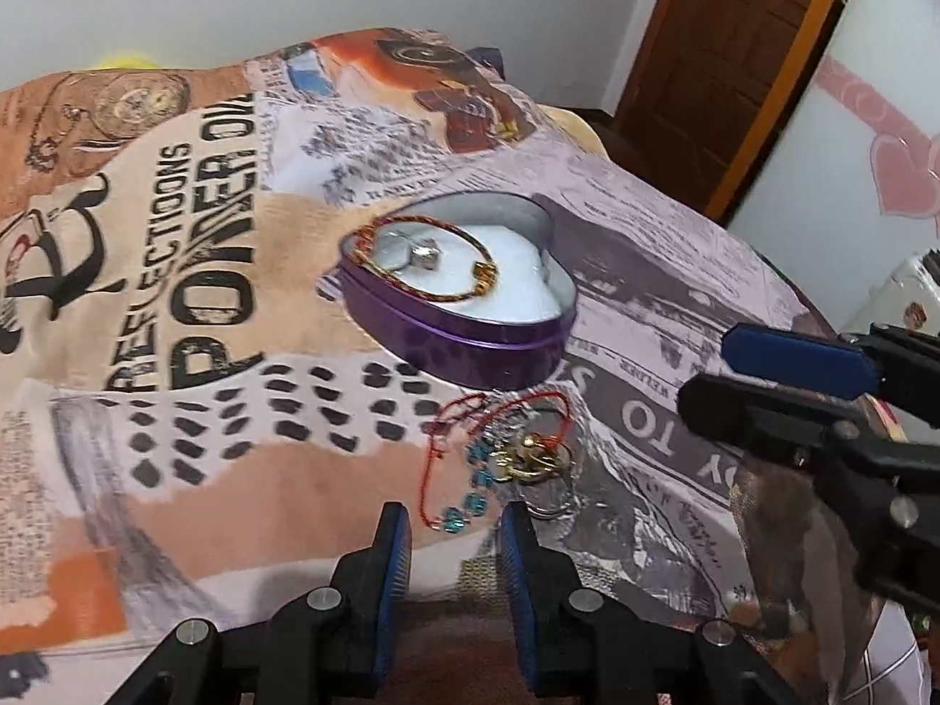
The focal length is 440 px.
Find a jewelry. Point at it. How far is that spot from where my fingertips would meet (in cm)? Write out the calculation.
Where the fingertips would meet: at (457, 521), depth ≈ 13.1 cm
Jewelry: at (486, 272), depth ≈ 18.1 cm
Ahead = object depth - fingertip depth = 18.1 - 13.1 = 5.0 cm
Right of the fingertips ≈ 1.2 cm
Down from the fingertips ≈ -9.1 cm
Total distance = √(ahead² + right² + down²) = √(5.0² + 1.2² + (-9.1)²) = 10.5 cm
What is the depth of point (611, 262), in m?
0.23
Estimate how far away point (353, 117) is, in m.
0.28
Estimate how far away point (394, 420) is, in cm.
16.1
